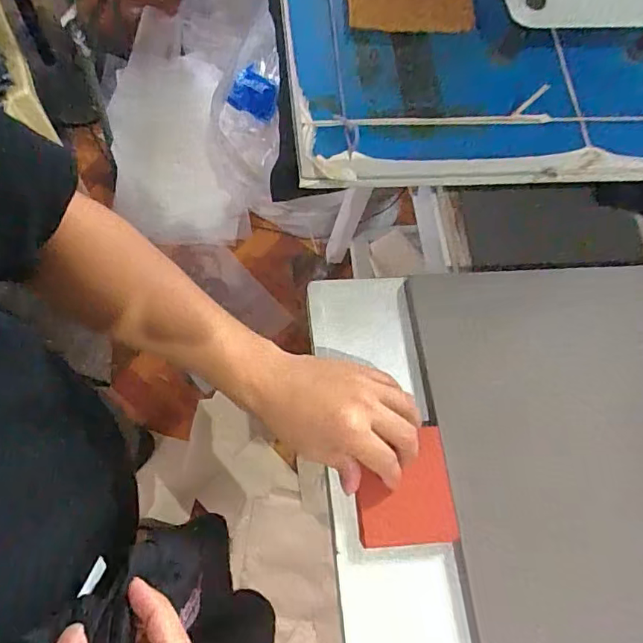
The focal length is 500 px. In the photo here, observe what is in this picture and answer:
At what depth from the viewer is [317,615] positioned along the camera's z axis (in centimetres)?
115.4

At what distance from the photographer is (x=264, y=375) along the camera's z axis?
15.18 inches

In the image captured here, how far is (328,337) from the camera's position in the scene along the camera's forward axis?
498 millimetres

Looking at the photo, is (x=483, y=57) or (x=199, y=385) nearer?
(x=483, y=57)

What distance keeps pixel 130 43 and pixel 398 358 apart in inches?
73.50

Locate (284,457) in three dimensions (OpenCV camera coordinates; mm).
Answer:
(-104, 348, 1292)

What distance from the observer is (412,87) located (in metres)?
0.567

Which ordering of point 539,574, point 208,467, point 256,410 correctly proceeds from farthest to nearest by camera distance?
point 208,467, point 539,574, point 256,410

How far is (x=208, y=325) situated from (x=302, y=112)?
0.851 feet

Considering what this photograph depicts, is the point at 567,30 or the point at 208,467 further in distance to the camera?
the point at 208,467

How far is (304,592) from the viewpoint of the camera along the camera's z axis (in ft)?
3.851

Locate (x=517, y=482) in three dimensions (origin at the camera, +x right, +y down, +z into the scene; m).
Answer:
(0.174, 0.146, 0.494)

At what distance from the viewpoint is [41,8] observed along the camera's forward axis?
1.551 metres

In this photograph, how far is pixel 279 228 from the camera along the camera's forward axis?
151.9 cm

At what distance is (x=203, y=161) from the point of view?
155.5 centimetres

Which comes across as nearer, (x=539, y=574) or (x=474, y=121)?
(x=539, y=574)

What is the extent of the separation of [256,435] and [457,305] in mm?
885

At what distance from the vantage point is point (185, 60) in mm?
1731

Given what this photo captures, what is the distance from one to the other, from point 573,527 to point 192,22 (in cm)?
191.4

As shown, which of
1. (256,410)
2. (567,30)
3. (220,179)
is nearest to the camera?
(256,410)

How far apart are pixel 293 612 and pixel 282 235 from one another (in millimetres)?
996

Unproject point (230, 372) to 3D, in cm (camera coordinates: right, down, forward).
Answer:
(-7.2, 3.9, 37.7)

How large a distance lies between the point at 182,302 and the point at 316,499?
1.013 meters
